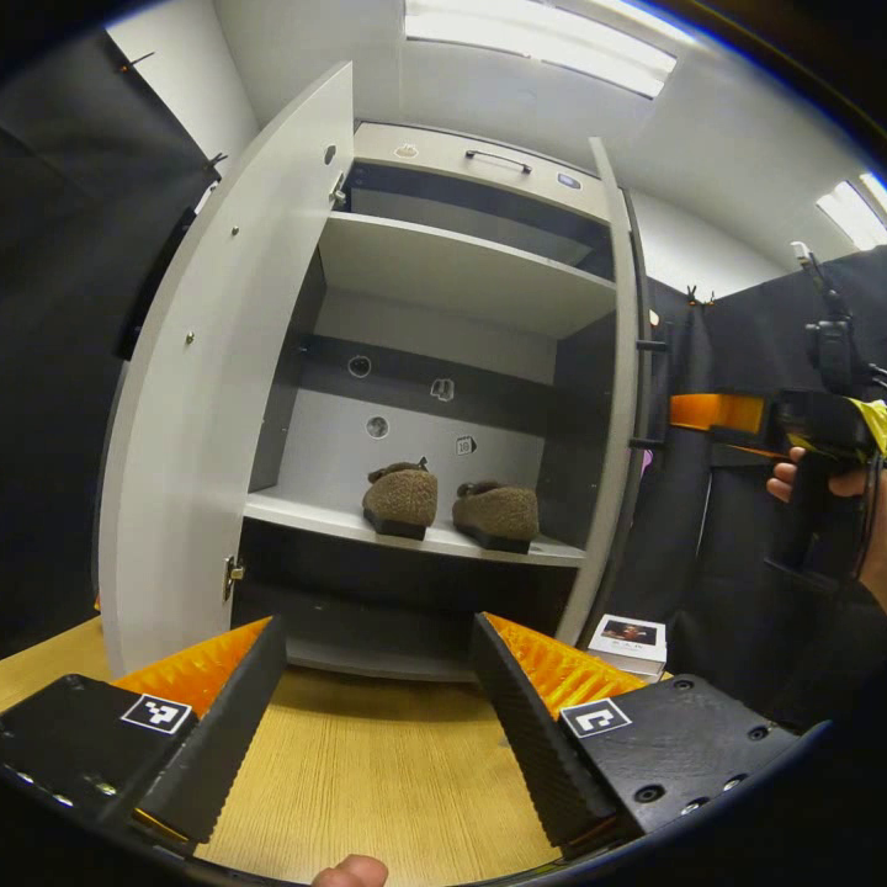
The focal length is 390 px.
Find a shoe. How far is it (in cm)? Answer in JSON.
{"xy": [402, 497], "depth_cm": 40.5}
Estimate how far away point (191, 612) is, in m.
0.293
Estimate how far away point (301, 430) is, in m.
0.686
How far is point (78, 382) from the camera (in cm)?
70.5
